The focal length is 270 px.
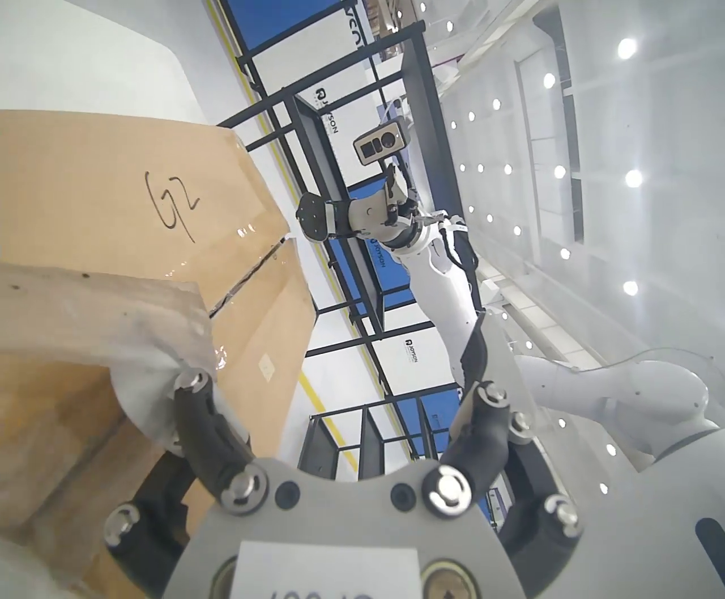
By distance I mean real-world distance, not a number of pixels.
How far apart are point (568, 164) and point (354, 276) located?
473.2cm

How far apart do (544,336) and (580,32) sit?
432.1cm

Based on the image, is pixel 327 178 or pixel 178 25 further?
pixel 178 25

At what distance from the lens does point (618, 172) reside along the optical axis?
10.468 ft

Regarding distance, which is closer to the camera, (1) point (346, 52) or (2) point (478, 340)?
(2) point (478, 340)

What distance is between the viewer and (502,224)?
513.3 cm

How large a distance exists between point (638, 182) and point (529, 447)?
482.9 cm

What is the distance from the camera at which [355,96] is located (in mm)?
929

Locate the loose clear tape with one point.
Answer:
(142, 352)

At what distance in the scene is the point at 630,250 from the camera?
3390 millimetres

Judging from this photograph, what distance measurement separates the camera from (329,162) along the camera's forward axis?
1.000m

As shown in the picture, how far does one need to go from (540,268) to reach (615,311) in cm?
138.0

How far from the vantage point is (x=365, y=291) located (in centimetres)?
88.9

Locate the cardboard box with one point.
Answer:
(114,187)

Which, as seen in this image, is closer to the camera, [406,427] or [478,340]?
[478,340]

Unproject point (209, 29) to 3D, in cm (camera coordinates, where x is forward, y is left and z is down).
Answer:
(198.4, 108.9, -219.6)

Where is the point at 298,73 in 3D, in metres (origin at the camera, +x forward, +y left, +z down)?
(2.320, 0.428, -2.055)

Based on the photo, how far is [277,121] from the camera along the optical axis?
253.0cm

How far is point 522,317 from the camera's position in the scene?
4950mm
